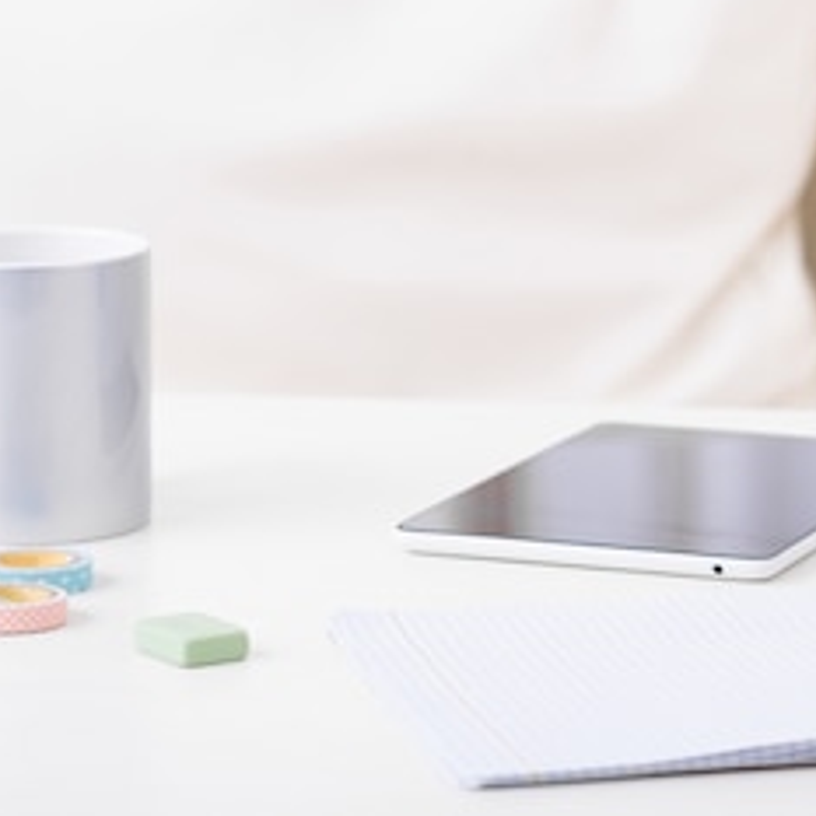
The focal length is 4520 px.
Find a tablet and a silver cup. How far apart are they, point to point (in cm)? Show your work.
Tablet: at (670, 499), depth ≈ 151.8 cm
Silver cup: at (33, 386), depth ≈ 147.6 cm
Gap in the image plane ≈ 21.1 cm
Depth gap = 151.8 − 147.6 = 4.2 cm
Distance = √(gap in the image plane² + depth gap²) = √(21.1² + 4.2²) = 21.5 cm
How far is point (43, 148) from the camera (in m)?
1.984
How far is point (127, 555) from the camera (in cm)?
146.5
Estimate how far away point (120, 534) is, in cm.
148.9
